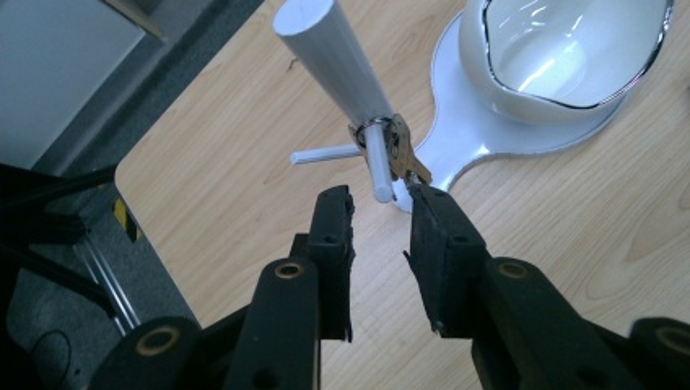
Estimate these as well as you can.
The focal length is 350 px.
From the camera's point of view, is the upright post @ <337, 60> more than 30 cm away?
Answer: No.
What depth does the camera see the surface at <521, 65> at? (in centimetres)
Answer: 31.3 cm.
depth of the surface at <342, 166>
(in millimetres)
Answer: 370 mm.
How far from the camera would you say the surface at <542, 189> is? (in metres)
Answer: 0.306 m.
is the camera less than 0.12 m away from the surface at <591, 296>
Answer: No.
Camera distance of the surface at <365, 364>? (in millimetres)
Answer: 329 mm.
